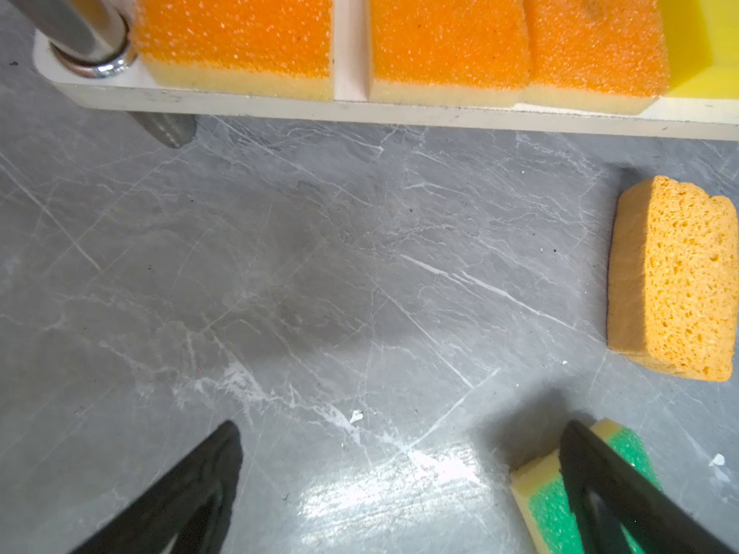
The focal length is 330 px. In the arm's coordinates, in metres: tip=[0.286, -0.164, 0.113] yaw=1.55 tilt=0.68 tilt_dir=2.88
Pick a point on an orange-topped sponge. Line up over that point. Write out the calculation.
Orange-topped sponge: pixel (232, 30)
Where the gripper would land: (366, 382)
Offset right in the picture ≈ -0.059 m
Offset up in the picture ≈ 0.132 m
Picture right, in the arm's axes = (cos(yaw), sin(yaw)) = (cos(1.55), sin(1.55)) = (0.021, 1.000)
Picture up, in the arm's axes = (-sin(yaw), cos(yaw)) = (-1.000, 0.021)
Move = offset right * picture right + offset up * picture up = -0.059 * (0.021, 1.000) + 0.132 * (-1.000, 0.021) = (-0.133, -0.056) m
New position = tip + move = (0.286, -0.164) + (-0.133, -0.056) = (0.153, -0.220) m
Length of the move = sqrt((-0.133)^2 + (-0.056)^2) = 0.144 m
Lined up before moving (within 0.02 m)? 0.144 >= 0.02, so no
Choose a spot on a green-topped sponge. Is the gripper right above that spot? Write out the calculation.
Green-topped sponge: pixel (540, 493)
Where the gripper would land: (366, 382)
Offset right in the picture ≈ 0.082 m
Offset up in the picture ≈ -0.045 m
Picture right, in the arm's axes = (cos(yaw), sin(yaw)) = (cos(1.55), sin(1.55)) = (0.021, 1.000)
Picture up, in the arm's axes = (-sin(yaw), cos(yaw)) = (-1.000, 0.021)
Move = offset right * picture right + offset up * picture up = 0.082 * (0.021, 1.000) + (-0.045) * (-1.000, 0.021) = (0.047, 0.081) m
New position = tip + move = (0.286, -0.164) + (0.047, 0.081) = (0.333, -0.083) m
Length of the move = sqrt(0.047^2 + 0.081^2) = 0.094 m
Lined up (within 0.02 m)? 0.094 >= 0.02, so no
